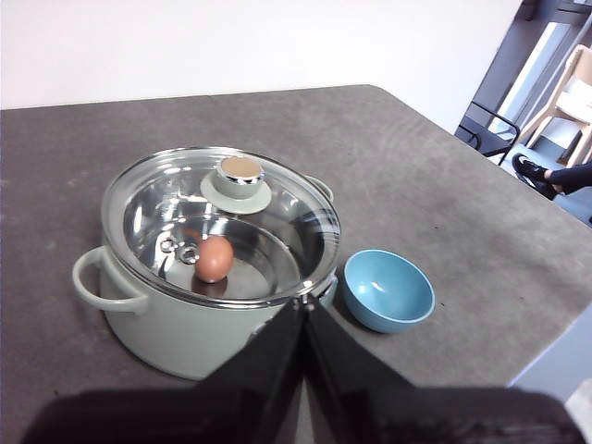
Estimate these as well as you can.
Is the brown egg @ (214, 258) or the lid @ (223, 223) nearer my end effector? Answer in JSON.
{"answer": "brown egg"}

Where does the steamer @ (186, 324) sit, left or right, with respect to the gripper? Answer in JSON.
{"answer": "left"}

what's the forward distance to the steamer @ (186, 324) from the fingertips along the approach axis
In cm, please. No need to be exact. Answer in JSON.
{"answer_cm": 19}

